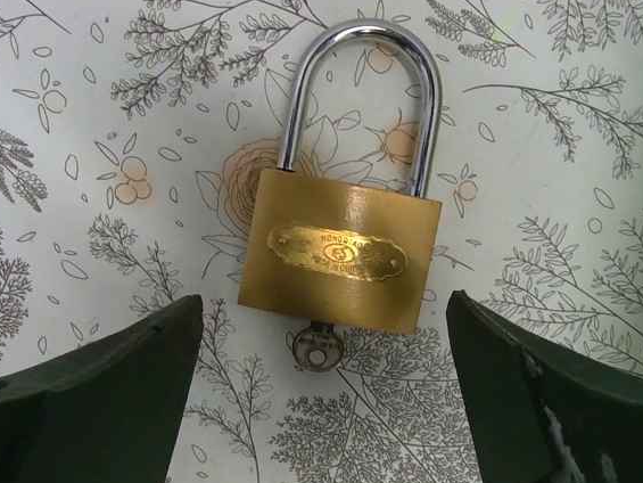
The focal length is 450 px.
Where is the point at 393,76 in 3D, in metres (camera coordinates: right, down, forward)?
(0.027, -0.062, 0.169)

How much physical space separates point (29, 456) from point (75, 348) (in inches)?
4.76

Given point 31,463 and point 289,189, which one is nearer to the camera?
point 31,463

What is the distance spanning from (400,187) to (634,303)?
111 mm

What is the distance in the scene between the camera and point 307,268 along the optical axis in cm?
15.6

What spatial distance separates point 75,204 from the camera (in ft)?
0.552

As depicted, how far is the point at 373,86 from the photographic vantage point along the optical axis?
16.9 centimetres

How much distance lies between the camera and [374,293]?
15.8 cm

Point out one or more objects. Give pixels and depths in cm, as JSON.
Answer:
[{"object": "brass padlock", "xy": [343, 256], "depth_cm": 15.6}, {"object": "key", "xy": [315, 348], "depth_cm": 16.8}]

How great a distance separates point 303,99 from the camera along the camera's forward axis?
0.166 meters

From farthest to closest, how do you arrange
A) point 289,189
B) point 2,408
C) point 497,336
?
point 289,189 > point 497,336 > point 2,408

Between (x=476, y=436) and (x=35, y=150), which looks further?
(x=35, y=150)

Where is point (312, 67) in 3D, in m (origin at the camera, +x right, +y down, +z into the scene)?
(-0.003, -0.064, 0.166)

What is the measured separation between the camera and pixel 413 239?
0.159 m

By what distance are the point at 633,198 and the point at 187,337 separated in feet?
0.585

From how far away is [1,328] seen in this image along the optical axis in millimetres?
171

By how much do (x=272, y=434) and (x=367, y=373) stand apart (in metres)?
0.046

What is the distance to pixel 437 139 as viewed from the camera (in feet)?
0.564
